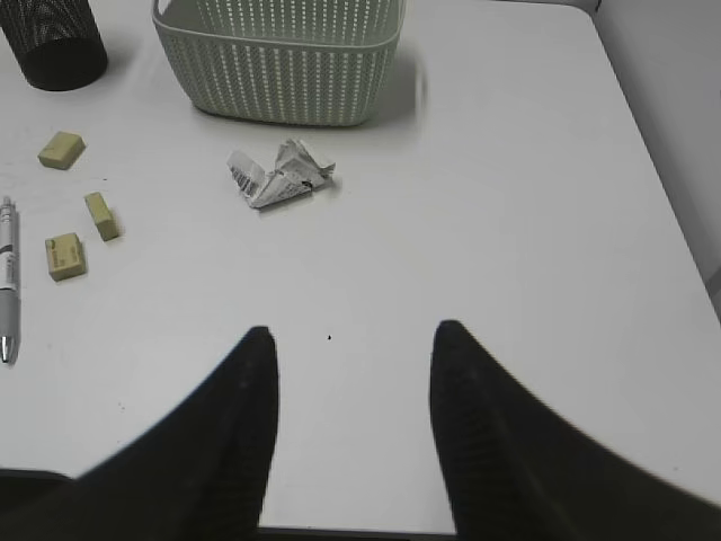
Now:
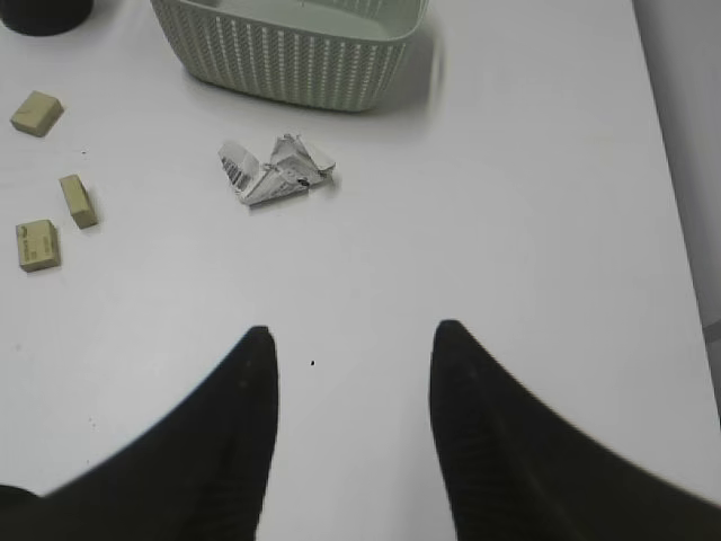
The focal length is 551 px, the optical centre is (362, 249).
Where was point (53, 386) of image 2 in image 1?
[83, 376]
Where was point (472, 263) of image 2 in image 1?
[473, 241]
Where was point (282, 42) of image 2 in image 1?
[278, 60]
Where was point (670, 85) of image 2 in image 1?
[638, 80]
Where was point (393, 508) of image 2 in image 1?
[422, 465]
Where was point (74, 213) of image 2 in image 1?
[99, 223]
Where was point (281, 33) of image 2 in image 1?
[276, 50]
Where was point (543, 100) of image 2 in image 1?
[522, 103]
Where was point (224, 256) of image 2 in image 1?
[238, 253]
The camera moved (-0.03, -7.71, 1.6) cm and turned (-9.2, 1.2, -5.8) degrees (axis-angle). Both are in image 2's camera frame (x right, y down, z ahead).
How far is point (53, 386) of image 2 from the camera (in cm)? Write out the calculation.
Match in image 1: (83, 376)
Lens distortion: small
With the camera's turn undone = (83, 376) rotated by (9.2, -1.2, 5.8) degrees = (67, 258)
Disparity in y = 258 − 386 = -128 px
Pixels from centre = 258 − 249 = 9 px
Depth = (focal length × move down − pixels from centre × move ahead) ÷ disparity = (551 × (-7.71) − 9 × 1.6) ÷ (-128) = (-4248.21 − 14.4) ÷ (-128) = -4262.61 ÷ (-128) = 33.3 cm
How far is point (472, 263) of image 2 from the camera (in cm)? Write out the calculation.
Match in image 1: (473, 241)
Lens distortion: small
With the camera's turn undone = (473, 241) rotated by (9.2, -1.2, 5.8) degrees = (467, 163)
Disparity in y = 163 − 263 = -100 px
Pixels from centre = 163 − 249 = -86 px
Depth = (focal length × move down − pixels from centre × move ahead) ÷ disparity = (551 × (-7.71) − (-86) × 1.6) ÷ (-100) = (-4248.21 − (-137.6)) ÷ (-100) = -4110.61 ÷ (-100) = 41.1 cm
